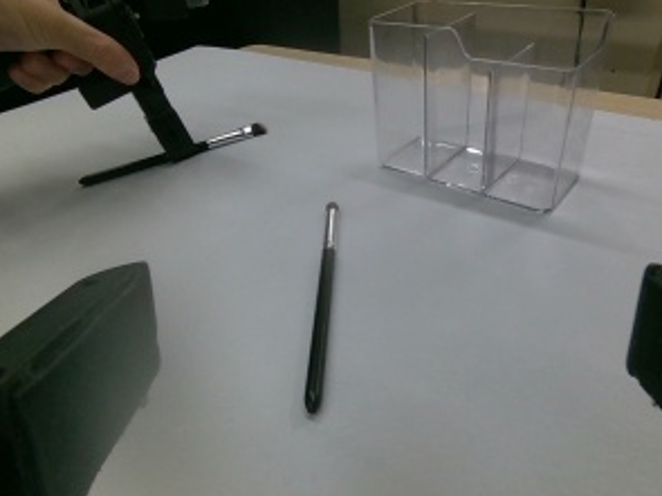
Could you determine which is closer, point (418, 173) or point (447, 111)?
point (447, 111)

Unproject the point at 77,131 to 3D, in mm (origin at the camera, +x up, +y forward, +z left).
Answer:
(114, 482, 247)

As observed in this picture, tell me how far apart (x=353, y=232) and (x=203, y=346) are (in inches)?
4.37

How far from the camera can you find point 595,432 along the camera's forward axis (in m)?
0.17

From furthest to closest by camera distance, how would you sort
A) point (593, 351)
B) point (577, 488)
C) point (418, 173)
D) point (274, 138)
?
point (274, 138) > point (418, 173) > point (593, 351) > point (577, 488)

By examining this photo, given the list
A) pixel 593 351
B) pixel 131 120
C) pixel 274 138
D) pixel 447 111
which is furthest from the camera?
pixel 131 120

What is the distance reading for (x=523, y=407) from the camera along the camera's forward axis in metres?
0.19

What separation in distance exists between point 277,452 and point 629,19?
1505 millimetres

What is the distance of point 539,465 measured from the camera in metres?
0.17

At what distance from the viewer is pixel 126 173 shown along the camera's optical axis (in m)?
0.39

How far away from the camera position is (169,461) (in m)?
0.19

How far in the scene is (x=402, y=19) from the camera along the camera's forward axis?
31.9 cm

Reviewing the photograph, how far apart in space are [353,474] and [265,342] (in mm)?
78

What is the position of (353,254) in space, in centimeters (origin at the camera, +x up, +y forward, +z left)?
(-0.4, 27.6, -1.3)

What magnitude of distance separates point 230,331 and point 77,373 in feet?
0.58

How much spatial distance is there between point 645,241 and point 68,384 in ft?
0.92

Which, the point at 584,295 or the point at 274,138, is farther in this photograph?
the point at 274,138

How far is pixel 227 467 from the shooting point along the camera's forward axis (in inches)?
7.18

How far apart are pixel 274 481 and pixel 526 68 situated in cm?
22.5

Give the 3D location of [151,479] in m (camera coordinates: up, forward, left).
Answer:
(-0.086, 0.183, 0.066)

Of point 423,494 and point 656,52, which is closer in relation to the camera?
point 423,494

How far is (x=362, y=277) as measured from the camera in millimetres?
260

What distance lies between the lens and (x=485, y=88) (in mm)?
267
